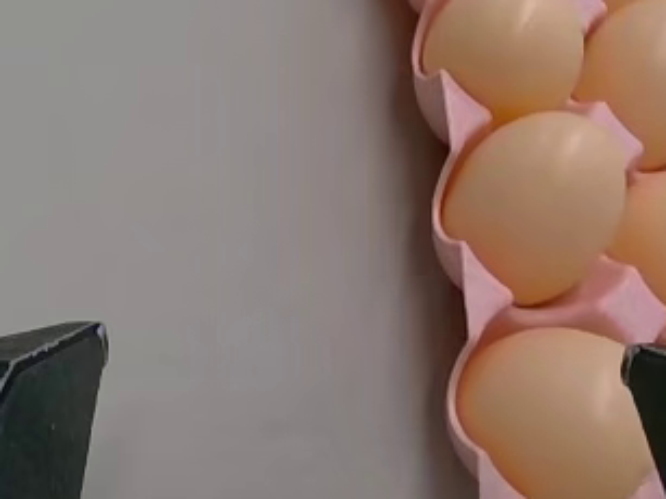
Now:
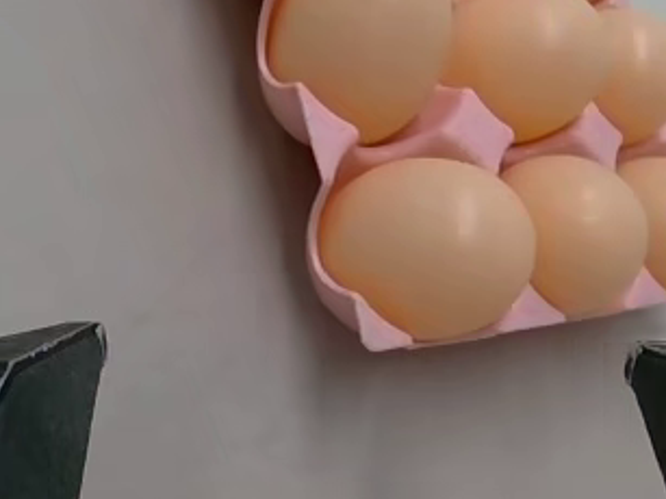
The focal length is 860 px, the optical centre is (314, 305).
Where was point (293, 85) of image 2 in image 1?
[459, 243]
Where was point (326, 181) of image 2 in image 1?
[472, 338]
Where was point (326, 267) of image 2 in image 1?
[460, 419]
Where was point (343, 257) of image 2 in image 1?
[477, 412]
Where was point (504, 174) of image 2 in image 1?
hidden
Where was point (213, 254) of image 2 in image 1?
[359, 385]
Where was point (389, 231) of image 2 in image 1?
[526, 395]
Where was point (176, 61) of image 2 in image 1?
[360, 201]
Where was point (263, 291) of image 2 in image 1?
[400, 428]
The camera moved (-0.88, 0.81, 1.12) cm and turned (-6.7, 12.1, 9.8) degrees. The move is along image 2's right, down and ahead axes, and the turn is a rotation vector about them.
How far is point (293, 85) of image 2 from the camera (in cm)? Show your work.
Same point in image 1: (459, 243)
Lens distortion: small
With the camera's turn undone = (459, 243) rotated by (6.7, -12.1, -9.8) degrees = (256, 134)
Shift in y = 134 − 85 = 49 px
Pixels from centre = 134 − 305 = -171 px
Depth = (focal length × move down − pixels from centre × move ahead) ÷ shift = (860 × 0.81 − (-171) × 1.12) ÷ 49 = (696.6 − (-191.52)) ÷ 49 = 888.12 ÷ 49 = 18.1 cm
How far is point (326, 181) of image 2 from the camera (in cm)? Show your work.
Same point in image 1: (472, 338)
Lens distortion: small
With the camera's turn undone = (472, 338) rotated by (6.7, -12.1, -9.8) degrees = (284, 226)
Shift in y = 226 − 181 = 45 px
Pixels from centre = 226 − 305 = -79 px
Depth = (focal length × move down − pixels from centre × move ahead) ÷ shift = (860 × 0.81 − (-79) × 1.12) ÷ 45 = (696.6 − (-88.48)) ÷ 45 = 785.08 ÷ 45 = 17.4 cm
